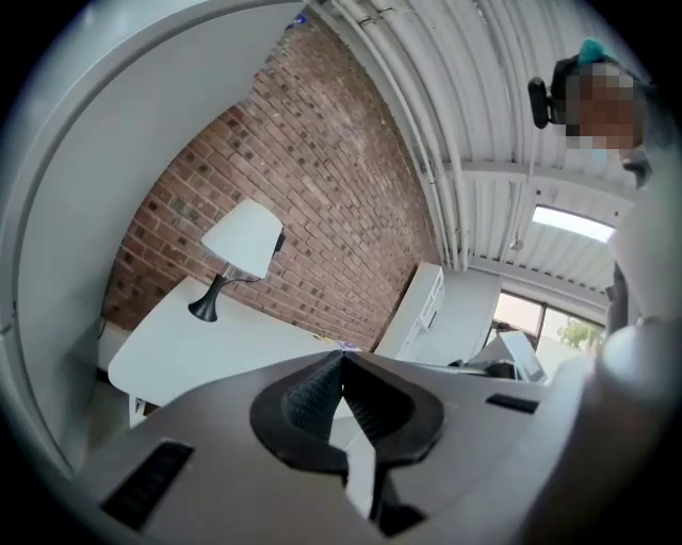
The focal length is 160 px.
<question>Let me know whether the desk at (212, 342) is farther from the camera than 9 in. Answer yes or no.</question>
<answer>Yes.</answer>
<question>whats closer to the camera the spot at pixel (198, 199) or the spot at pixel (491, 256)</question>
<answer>The spot at pixel (198, 199).</answer>
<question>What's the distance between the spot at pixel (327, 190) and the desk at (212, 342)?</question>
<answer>Just about 36.6 in.</answer>
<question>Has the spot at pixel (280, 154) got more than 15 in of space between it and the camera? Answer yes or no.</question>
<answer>Yes.</answer>
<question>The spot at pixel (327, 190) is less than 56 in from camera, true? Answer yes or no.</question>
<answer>Yes.</answer>
